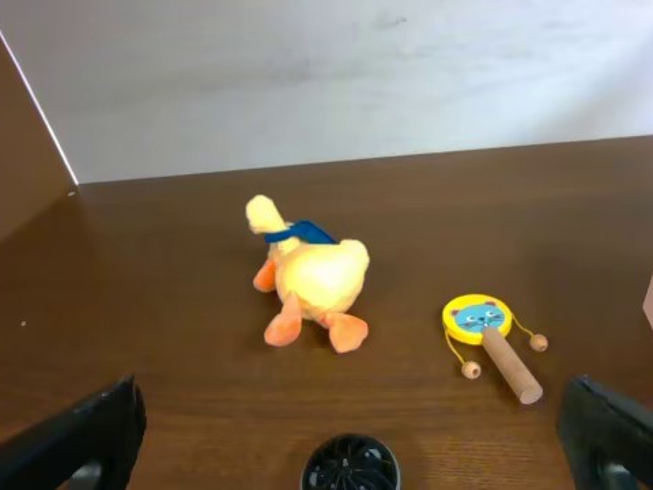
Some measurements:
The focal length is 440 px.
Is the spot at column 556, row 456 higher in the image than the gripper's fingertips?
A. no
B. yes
A. no
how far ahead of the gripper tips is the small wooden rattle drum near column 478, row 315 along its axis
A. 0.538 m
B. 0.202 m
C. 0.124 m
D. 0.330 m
B. 0.202 m
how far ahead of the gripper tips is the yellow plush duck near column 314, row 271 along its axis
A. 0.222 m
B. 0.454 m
A. 0.222 m
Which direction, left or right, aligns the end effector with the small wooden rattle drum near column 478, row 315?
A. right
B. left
A. right
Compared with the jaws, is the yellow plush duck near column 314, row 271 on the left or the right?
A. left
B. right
A. left
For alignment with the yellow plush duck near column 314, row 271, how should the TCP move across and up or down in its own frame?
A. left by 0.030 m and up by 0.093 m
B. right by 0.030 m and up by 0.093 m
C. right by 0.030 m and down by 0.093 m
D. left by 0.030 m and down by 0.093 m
D. left by 0.030 m and down by 0.093 m
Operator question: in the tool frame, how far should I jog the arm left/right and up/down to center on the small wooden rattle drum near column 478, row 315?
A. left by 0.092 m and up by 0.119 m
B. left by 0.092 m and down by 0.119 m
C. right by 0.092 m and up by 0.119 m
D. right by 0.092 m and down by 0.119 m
D. right by 0.092 m and down by 0.119 m
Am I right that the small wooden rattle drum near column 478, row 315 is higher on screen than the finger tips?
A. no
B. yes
B. yes
